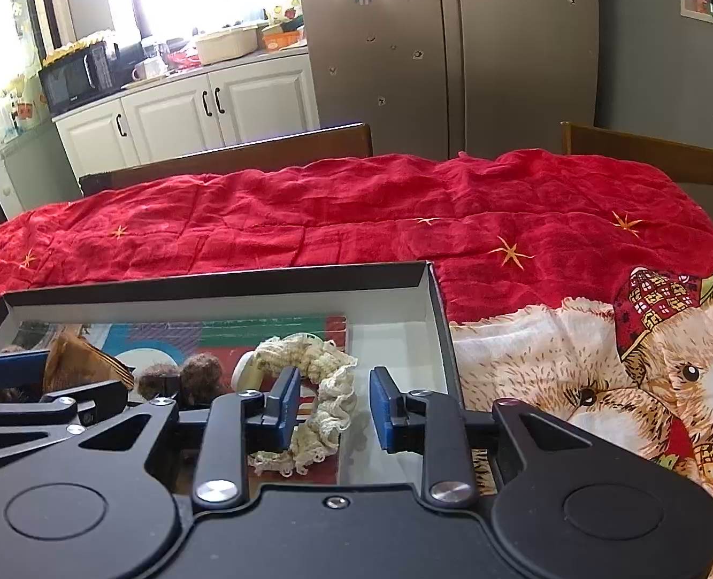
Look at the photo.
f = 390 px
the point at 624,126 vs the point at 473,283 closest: point at 473,283
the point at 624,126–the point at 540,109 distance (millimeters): 296
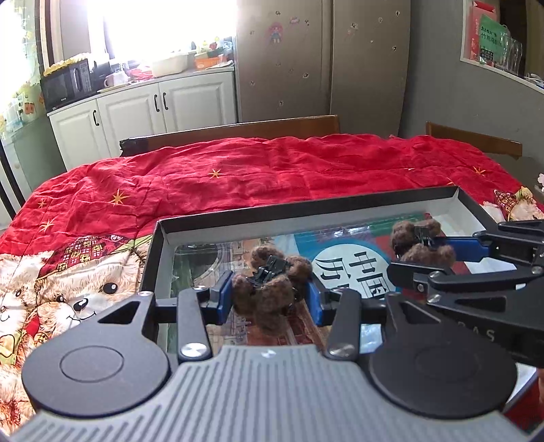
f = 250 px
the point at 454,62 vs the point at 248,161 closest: point at 248,161
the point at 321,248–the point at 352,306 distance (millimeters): 126
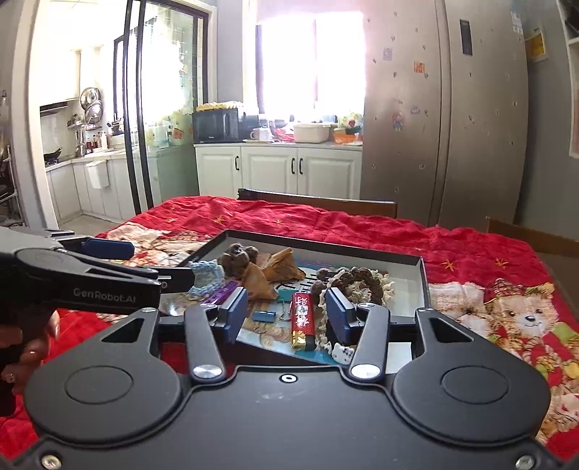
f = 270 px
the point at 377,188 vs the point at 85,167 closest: point at 377,188
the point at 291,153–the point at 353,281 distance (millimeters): 1622
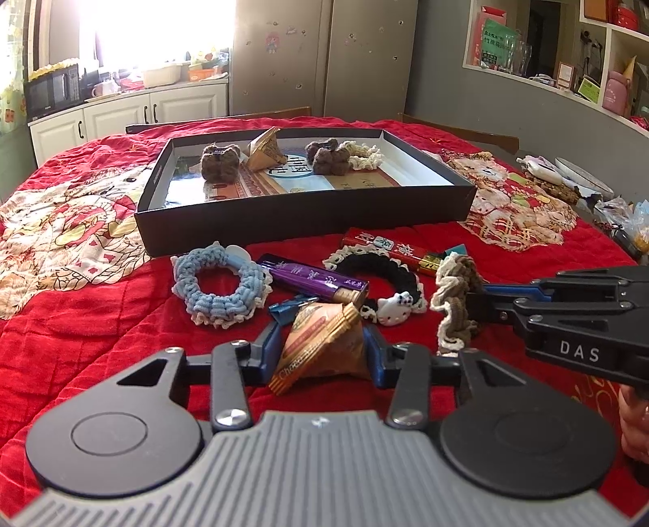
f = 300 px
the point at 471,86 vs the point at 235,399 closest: point at 235,399
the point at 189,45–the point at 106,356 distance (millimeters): 2175
